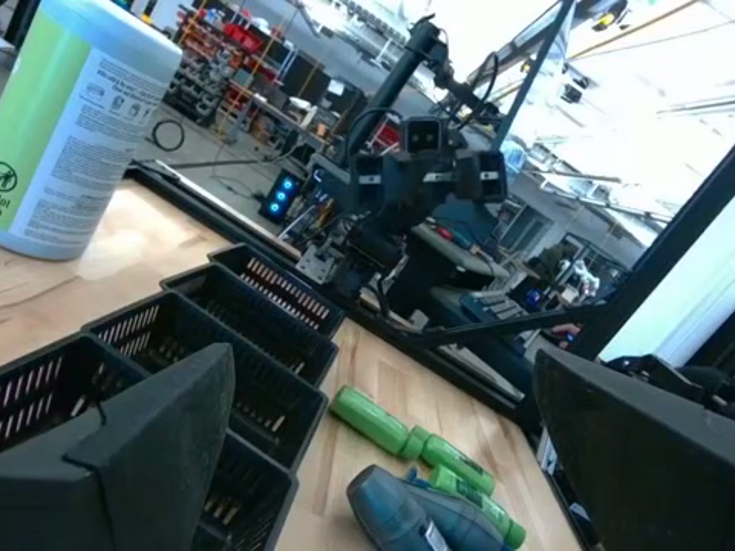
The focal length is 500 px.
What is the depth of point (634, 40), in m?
4.135
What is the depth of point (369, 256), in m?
0.753
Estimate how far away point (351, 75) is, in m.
4.486
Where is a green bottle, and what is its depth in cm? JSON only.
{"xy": [372, 421], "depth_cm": 49.9}
